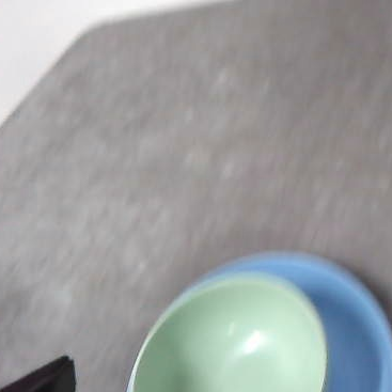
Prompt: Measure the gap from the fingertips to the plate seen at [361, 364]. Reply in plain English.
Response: The gap between the jaw tips and the plate seen at [361, 364] is about 22.2 cm.

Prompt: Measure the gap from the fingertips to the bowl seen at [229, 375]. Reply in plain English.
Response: The gap between the jaw tips and the bowl seen at [229, 375] is about 24.1 cm.

